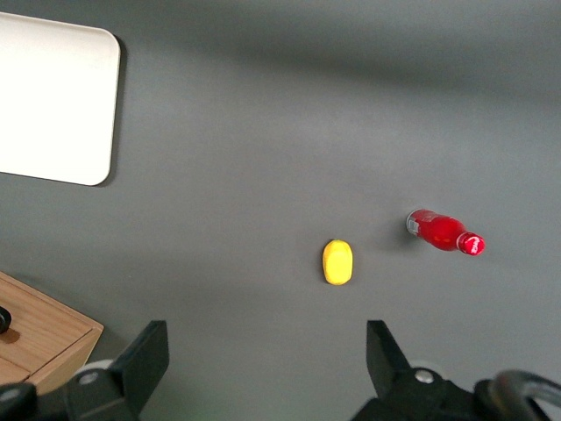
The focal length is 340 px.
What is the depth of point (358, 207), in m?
0.605
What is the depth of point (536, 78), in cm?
57.7
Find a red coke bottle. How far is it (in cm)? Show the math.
Pixel: (439, 230)
Opposite edges: (439, 248), (452, 217)
Size in the image = √((452 − 439)² + (248 − 217)²) = 34 px
True size ≈ 4.9 cm
Depth = focal length × true size ÷ size in the image = 340 × 4.9 ÷ 34 = 49.0 cm
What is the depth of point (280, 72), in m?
0.578
